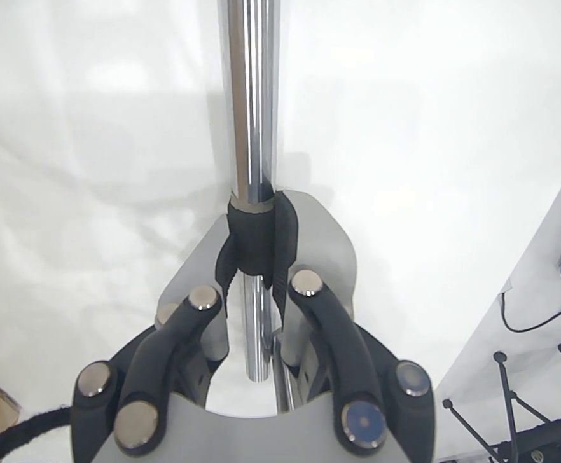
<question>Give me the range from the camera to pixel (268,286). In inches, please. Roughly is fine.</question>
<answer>About 5 in</answer>
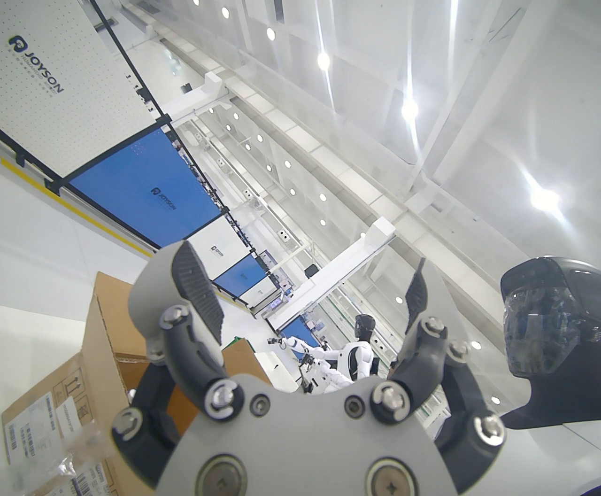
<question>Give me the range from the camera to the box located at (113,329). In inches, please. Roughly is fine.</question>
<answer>About 13 in</answer>
